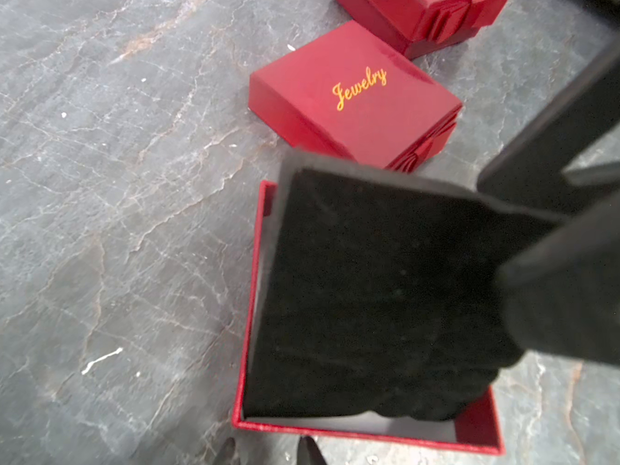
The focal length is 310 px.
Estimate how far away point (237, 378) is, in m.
0.122
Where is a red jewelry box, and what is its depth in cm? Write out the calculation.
Position in the image: (345, 99)
Edges: (286, 55), (425, 159)
Apparent size = sqrt((425 - 286)^2 + (159 - 55)^2) = 174 px
Real size ≈ 9.2 cm
Depth = focal length * real size / apparent size = 310 * 9.2 / 174 = 16.4 cm
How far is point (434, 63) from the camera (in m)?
0.218
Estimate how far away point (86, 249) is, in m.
0.135
